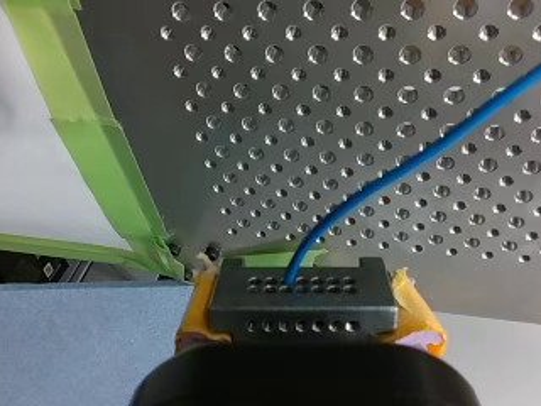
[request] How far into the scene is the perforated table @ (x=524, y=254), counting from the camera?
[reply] ~291 mm
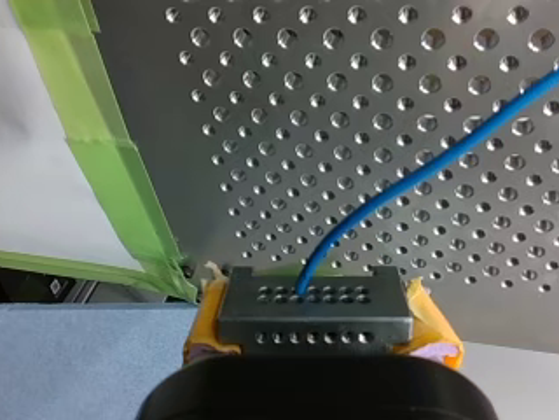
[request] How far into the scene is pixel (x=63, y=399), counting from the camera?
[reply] ~493 mm
